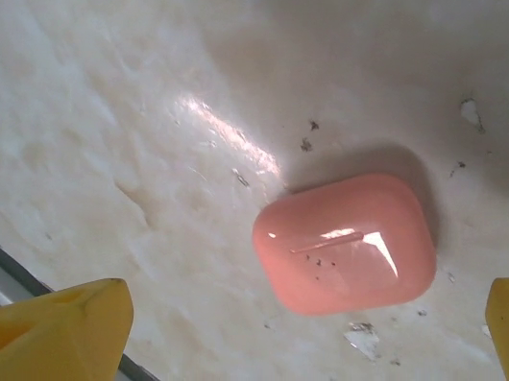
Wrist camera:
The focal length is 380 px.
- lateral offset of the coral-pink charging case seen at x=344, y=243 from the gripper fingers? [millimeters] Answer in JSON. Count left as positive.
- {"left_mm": -11}
